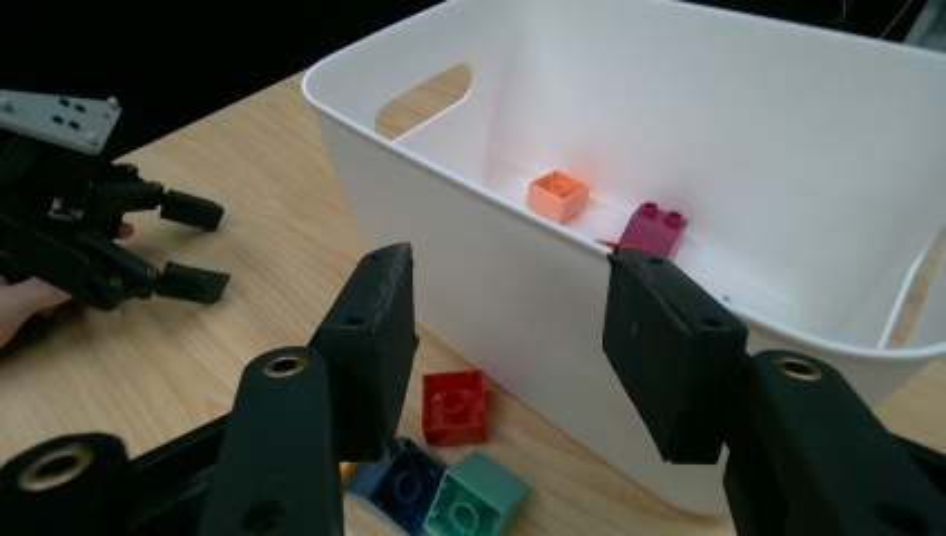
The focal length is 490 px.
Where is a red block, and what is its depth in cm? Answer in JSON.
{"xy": [454, 389], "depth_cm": 25.7}
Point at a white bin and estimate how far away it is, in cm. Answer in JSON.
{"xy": [757, 121], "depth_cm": 25.7}
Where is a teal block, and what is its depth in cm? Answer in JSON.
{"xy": [480, 492], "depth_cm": 20.3}
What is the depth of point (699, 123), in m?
0.280
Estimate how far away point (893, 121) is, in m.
0.216
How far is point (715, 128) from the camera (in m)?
0.275
